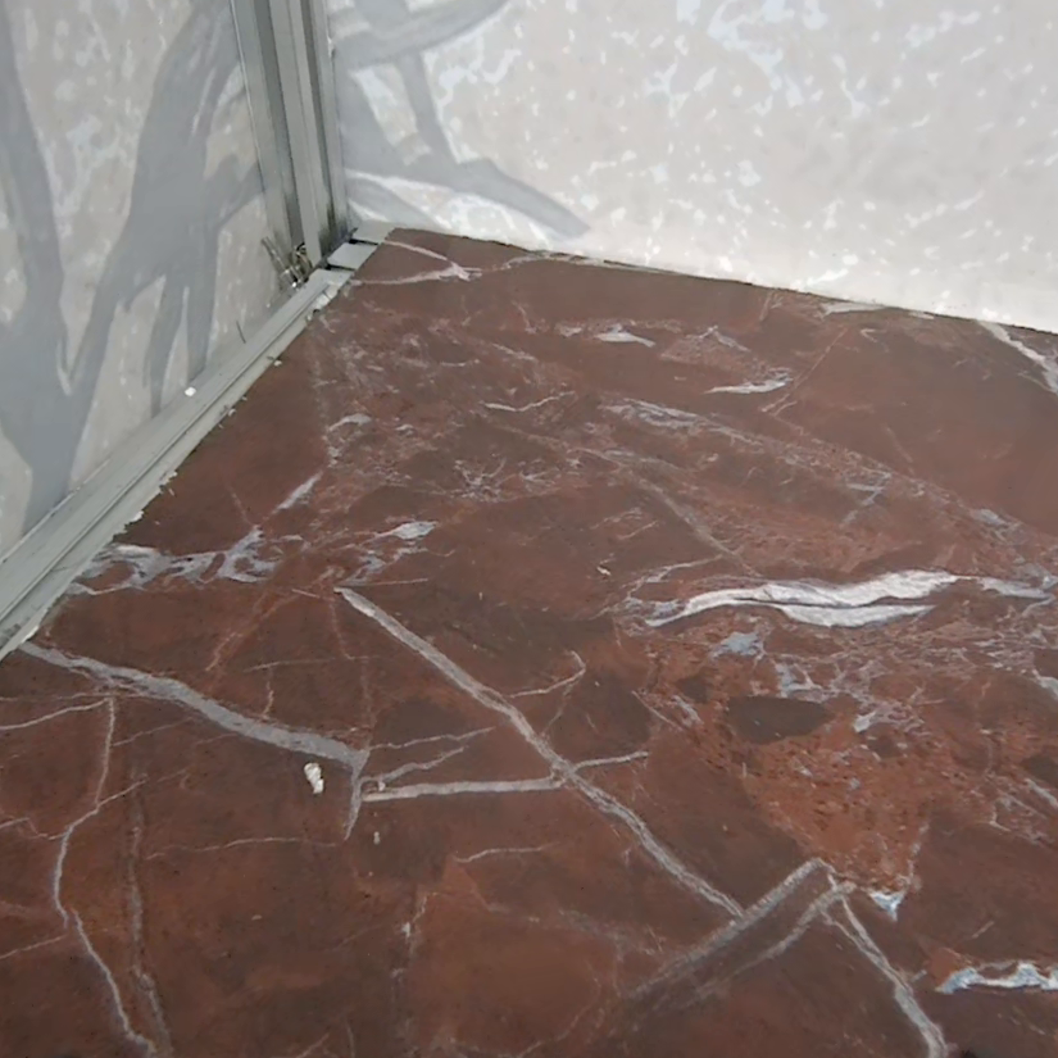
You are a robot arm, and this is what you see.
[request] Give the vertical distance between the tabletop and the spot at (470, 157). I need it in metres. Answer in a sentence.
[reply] Relative to the tabletop, the height of the spot at (470, 157) is 0.020 m.
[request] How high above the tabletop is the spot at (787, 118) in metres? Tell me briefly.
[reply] The spot at (787, 118) is 0.053 m above the tabletop.
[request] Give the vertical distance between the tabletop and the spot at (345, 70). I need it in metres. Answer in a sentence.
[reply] Measured up from the tabletop, the spot at (345, 70) is at 0.050 m.
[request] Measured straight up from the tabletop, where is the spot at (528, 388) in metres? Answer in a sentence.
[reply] Measured up from the tabletop, the spot at (528, 388) is at 0.000 m.
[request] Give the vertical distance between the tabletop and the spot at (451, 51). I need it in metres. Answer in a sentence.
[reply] Relative to the tabletop, the height of the spot at (451, 51) is 0.063 m.
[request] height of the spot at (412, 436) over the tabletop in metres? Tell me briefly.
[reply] The spot at (412, 436) is 0.000 m above the tabletop.
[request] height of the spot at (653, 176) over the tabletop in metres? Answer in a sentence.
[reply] Measured up from the tabletop, the spot at (653, 176) is at 0.023 m.
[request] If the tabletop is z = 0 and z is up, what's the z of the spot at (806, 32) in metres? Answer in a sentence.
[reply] Measured up from the tabletop, the spot at (806, 32) is at 0.085 m.
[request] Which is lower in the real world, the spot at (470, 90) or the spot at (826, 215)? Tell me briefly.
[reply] The one that's lower is the spot at (826, 215).
